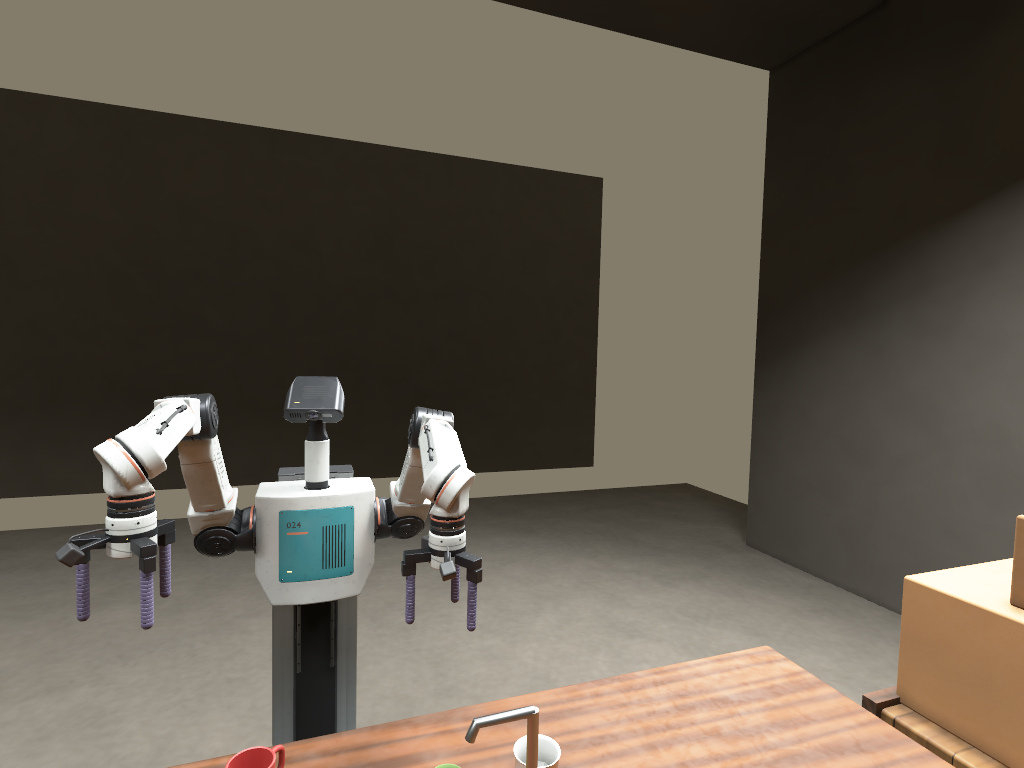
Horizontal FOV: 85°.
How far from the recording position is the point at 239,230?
6.26 metres

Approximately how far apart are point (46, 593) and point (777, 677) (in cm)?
430.9

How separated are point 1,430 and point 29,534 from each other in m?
1.71

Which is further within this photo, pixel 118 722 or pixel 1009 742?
pixel 118 722

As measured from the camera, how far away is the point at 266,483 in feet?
5.18

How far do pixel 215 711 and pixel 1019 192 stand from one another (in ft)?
15.63

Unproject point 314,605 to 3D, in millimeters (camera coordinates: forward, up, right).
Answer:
(1680, -671, -599)

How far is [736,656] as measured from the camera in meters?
1.44

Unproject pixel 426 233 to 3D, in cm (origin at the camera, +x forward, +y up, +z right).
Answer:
(698.1, 189.6, -107.7)

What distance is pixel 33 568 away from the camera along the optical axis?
12.959 ft

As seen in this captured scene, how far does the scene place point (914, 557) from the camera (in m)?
3.48

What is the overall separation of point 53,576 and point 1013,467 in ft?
19.67

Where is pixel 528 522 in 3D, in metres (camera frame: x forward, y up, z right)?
(5.306, -1.326, 0.158)

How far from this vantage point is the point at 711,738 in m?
1.13

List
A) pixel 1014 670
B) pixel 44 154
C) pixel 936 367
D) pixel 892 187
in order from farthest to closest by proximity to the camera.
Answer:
pixel 44 154 → pixel 892 187 → pixel 936 367 → pixel 1014 670

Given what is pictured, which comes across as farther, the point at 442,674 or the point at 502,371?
the point at 502,371

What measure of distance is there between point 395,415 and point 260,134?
357.5 cm

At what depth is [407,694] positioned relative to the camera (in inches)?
102.88

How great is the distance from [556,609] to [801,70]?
439.6 cm

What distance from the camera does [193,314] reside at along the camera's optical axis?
242.25 inches

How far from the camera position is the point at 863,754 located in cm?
109.1

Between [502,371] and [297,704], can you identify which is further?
[502,371]

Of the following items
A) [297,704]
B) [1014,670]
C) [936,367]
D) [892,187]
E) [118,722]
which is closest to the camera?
[1014,670]
